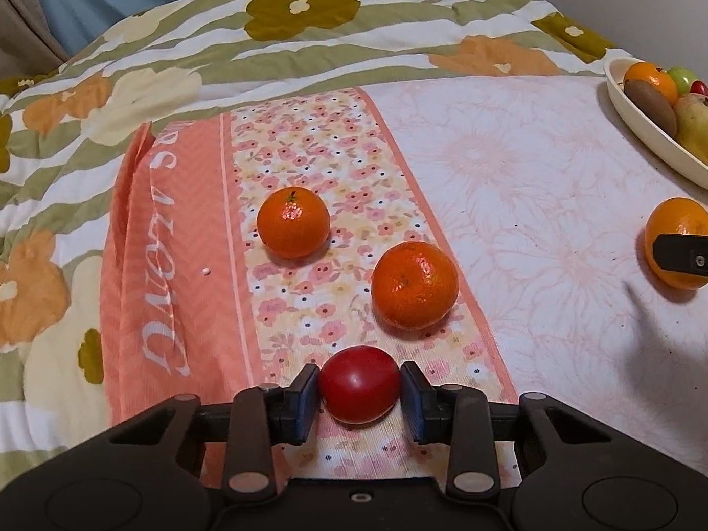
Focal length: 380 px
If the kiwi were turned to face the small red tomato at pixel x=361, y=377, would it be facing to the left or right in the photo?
Left
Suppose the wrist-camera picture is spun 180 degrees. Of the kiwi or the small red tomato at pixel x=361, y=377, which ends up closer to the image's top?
The small red tomato
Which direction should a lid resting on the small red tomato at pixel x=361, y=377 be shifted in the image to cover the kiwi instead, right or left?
Right
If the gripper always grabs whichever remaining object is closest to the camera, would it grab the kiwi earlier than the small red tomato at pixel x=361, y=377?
No
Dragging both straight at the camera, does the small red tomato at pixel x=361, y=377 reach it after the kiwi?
No
